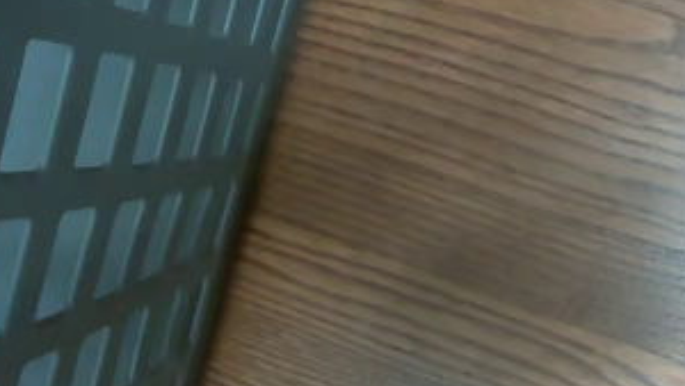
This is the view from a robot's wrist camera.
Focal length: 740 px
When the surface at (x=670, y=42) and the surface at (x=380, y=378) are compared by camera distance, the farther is the surface at (x=380, y=378).
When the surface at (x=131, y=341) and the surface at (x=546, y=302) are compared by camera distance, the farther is the surface at (x=546, y=302).
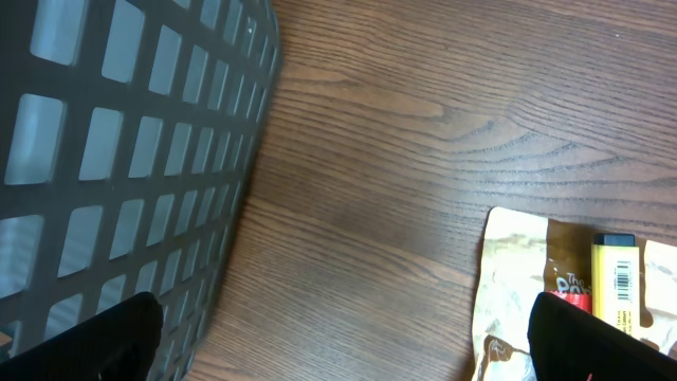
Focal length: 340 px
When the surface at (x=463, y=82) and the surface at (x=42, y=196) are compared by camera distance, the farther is the surface at (x=463, y=82).
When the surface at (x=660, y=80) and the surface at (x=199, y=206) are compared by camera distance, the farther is the surface at (x=660, y=80).
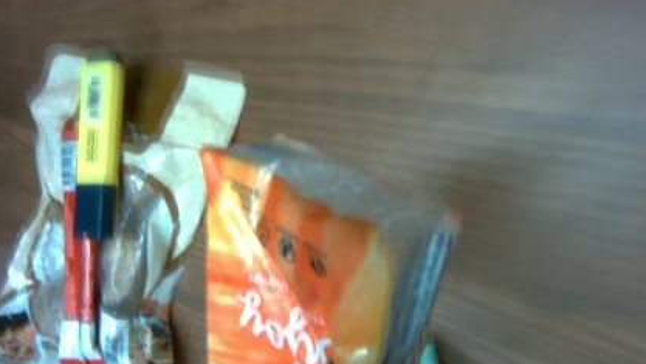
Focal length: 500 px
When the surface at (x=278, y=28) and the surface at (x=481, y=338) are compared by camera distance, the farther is the surface at (x=278, y=28).
